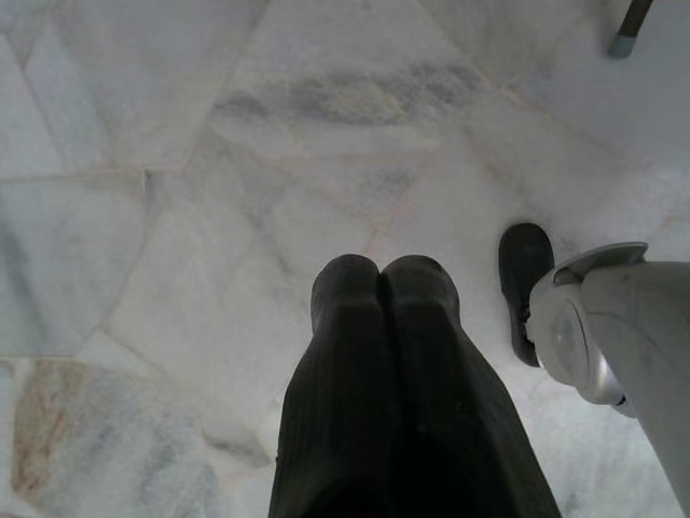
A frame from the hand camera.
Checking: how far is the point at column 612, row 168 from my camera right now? Maybe 58 centimetres.
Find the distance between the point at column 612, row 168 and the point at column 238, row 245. About 53 centimetres apart.
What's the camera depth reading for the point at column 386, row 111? The depth is 62 centimetres.
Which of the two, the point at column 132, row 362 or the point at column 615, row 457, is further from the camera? It would be the point at column 132, row 362.
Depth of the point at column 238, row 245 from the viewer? The camera is 67 centimetres from the point at column 238, row 245.
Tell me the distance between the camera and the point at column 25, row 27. Close to 72 centimetres.
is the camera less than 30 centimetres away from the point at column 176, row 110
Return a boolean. False
